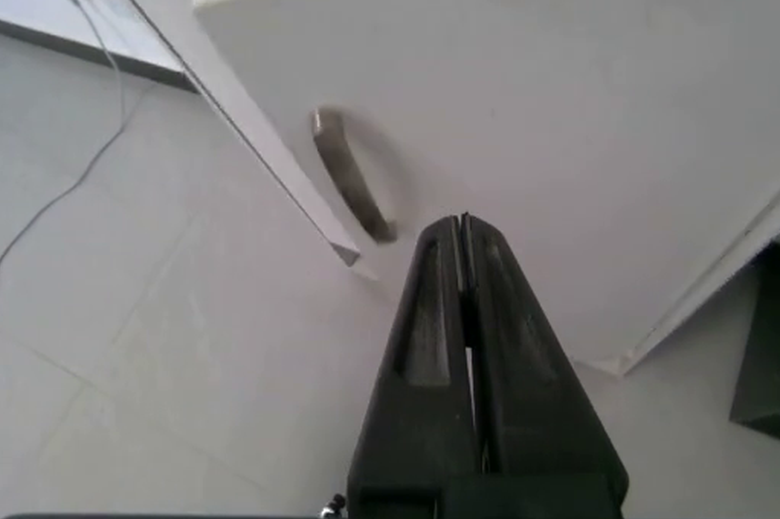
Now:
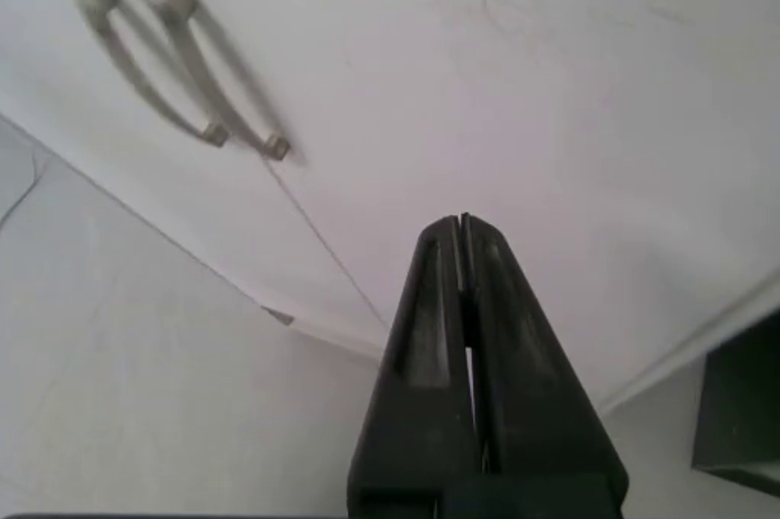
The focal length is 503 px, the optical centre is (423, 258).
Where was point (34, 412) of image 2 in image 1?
[118, 331]
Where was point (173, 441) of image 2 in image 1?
[241, 363]
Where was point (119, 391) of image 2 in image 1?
[194, 317]
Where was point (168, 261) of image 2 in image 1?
[240, 204]
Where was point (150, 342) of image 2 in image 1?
[222, 276]
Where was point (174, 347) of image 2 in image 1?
[244, 281]
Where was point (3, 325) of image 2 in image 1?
[92, 254]
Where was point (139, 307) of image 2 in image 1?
[213, 244]
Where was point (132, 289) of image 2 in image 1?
[206, 227]
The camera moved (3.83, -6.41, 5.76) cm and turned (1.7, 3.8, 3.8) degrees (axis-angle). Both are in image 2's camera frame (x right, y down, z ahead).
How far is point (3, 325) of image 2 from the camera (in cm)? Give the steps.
Match in image 1: (92, 254)
Lens distortion: small
Corrected for the turn = (92, 254) rotated by (-1.7, -3.8, -3.8) degrees = (43, 293)
Shift in x = 43 - 3 = 40 px
Pixels from centre = 43 - 423 = -380 px
Depth = (focal length * move right - pixels from centre * move ahead) / shift = (503 * 3.83 - (-380) * 5.76) / 40 = (1926.49 - (-2188.8)) / 40 = 4115.29 / 40 = 102.9 cm
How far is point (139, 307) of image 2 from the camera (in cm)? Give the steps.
Match in image 1: (213, 244)
Lens distortion: small
Corrected for the turn = (213, 244) rotated by (-1.7, -3.8, -3.8) degrees = (173, 274)
Shift in x = 173 - 139 = 34 px
Pixels from centre = 173 - 423 = -250 px
Depth = (focal length * move right - pixels from centre * move ahead) / shift = (503 * 3.83 - (-250) * 5.76) / 34 = (1926.49 - (-1440)) / 34 = 3366.49 / 34 = 99.0 cm
